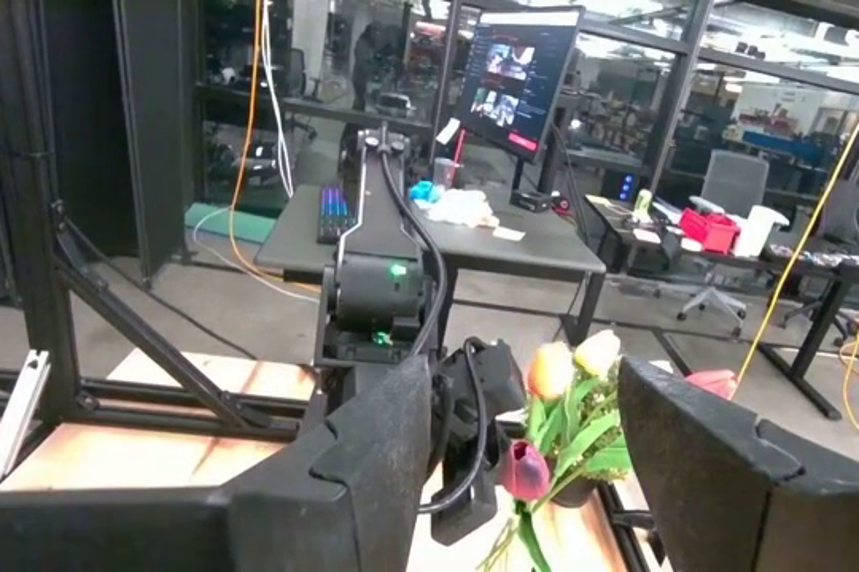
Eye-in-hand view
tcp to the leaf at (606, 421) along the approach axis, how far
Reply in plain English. Approx. 32.8 centimeters.
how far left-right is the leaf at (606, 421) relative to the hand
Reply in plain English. My estimate is 10.8 centimeters to the right.
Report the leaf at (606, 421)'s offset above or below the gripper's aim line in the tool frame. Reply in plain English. It's 24.3 centimeters down.
